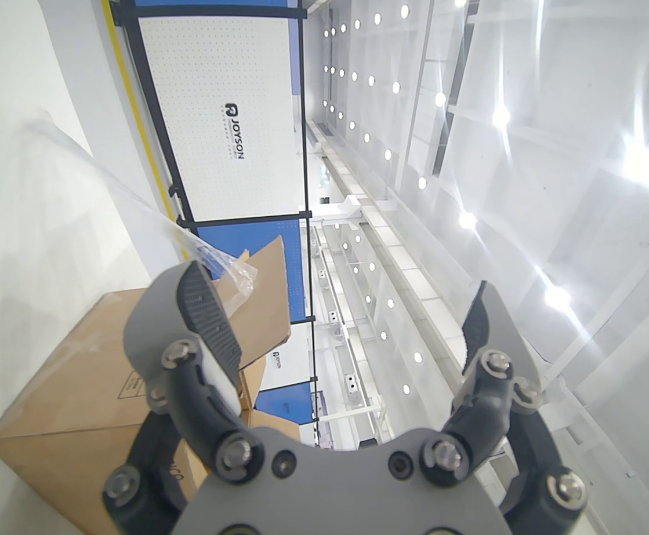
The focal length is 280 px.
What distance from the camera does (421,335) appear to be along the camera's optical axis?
8162 mm

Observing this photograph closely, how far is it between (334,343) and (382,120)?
8.768m

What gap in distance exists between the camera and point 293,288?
323.8 cm

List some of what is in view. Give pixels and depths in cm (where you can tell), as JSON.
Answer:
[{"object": "crumpled clear plastic sheet", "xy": [236, 270]}, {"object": "box", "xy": [79, 381], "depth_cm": 26.0}]

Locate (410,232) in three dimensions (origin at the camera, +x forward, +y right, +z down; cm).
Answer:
(967.9, 304.4, -123.4)

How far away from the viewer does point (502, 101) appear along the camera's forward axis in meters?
6.229

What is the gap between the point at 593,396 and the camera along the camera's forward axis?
5.097m

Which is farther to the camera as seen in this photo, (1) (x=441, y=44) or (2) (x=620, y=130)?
(1) (x=441, y=44)

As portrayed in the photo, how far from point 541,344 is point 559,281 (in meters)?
1.603

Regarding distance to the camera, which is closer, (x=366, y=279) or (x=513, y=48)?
(x=513, y=48)

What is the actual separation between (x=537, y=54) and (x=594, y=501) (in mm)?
9536

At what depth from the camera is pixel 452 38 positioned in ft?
23.835

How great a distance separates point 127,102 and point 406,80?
1040.2 centimetres

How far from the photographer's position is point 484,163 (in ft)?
23.091

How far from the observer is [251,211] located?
2573mm

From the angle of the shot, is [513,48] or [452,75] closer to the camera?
[513,48]

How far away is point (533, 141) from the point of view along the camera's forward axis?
5.707 meters

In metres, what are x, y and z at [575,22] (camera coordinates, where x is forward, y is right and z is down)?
(4.353, 4.660, -4.630)
